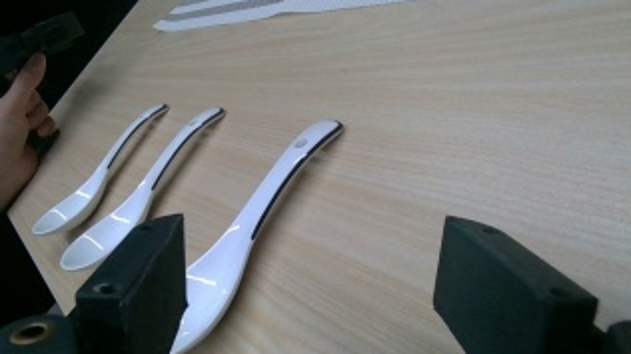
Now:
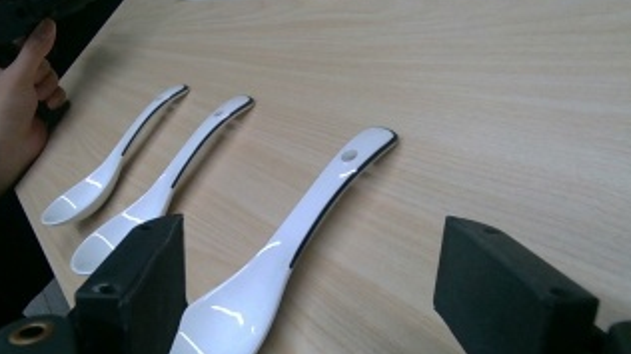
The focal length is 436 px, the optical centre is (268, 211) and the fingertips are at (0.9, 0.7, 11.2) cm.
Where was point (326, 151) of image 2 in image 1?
[283, 145]
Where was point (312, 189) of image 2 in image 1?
[269, 175]
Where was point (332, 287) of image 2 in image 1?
[288, 253]
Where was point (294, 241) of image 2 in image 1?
[254, 218]
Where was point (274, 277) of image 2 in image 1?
[239, 252]
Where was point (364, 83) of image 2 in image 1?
[315, 86]
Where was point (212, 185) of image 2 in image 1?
[188, 185]
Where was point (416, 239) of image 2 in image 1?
[360, 206]
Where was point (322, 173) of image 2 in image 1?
[278, 160]
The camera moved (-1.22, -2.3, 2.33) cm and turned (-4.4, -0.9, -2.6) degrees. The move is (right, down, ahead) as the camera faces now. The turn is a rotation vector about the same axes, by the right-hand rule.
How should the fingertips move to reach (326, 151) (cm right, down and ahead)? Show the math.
In image 1: (283, 145)
Lens distortion: small
With the camera's turn undone = (283, 145) rotated by (4.4, 0.9, 2.6) degrees = (294, 111)
Disparity in y = 111 − 151 = -40 px
Pixels from centre = 111 − 211 = -100 px
Depth = (focal length × move down − pixels from centre × move ahead) / disparity = (436 × (-2.3) − (-100) × 2.33) / (-40) = (-1002.8 − (-233)) / (-40) = -769.8 / (-40) = 19.2 cm
Right of the camera = (x − centre x) × depth / focal length = (326 − 268) × 19.2 / 436 = 2.6 cm
Down from the camera = (y − centre y) × depth / focal length = (151 − 211) × 19.2 / 436 = -2.6 cm
From the fingertips = (right, down, depth) − fingertips = (2.6, -2.6, 19.2) − (0.9, 0.7, 11.2) = (1.7, -3.3, 8.0) cm
Between the fingers? no
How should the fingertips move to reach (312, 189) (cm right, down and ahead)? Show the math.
In image 1: (269, 175)
Lens distortion: small
With the camera's turn undone = (269, 175) rotated by (4.4, 0.9, 2.6) degrees = (278, 141)
Disparity in y = 141 − 189 = -48 px
Pixels from centre = 141 − 211 = -70 px
Depth = (focal length × move down − pixels from centre × move ahead) / disparity = (436 × (-2.3) − (-70) × 2.33) / (-48) = (-1002.8 − (-163.1)) / (-48) = -839.7 / (-48) = 17.5 cm
Right of the camera = (x − centre x) × depth / focal length = (312 − 268) × 17.5 / 436 = 1.8 cm
Down from the camera = (y − centre y) × depth / focal length = (189 − 211) × 17.5 / 436 = -0.9 cm
From the fingertips = (right, down, depth) − fingertips = (1.8, -0.9, 17.5) − (0.9, 0.7, 11.2) = (0.9, -1.6, 6.3) cm
Between the fingers? no
